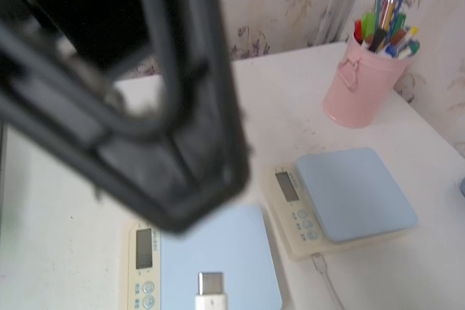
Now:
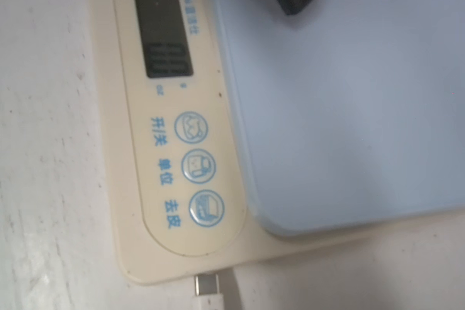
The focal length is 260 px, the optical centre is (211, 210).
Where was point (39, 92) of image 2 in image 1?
[91, 279]
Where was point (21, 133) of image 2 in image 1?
[84, 296]
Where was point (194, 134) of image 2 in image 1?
[149, 290]
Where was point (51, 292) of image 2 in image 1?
out of view
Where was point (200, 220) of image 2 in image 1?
out of view
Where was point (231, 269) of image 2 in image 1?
out of view
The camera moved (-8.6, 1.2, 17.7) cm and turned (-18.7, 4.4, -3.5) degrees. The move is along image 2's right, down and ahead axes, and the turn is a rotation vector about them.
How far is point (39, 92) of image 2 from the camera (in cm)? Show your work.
Match in image 1: (91, 279)
Lens distortion: small, but non-square pixels can throw off triangulation
Depth by eye ≈ 10.4 cm
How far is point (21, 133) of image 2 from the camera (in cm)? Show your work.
Match in image 1: (84, 296)
Lens distortion: small, but non-square pixels can throw off triangulation
Depth by eye ≈ 9.9 cm
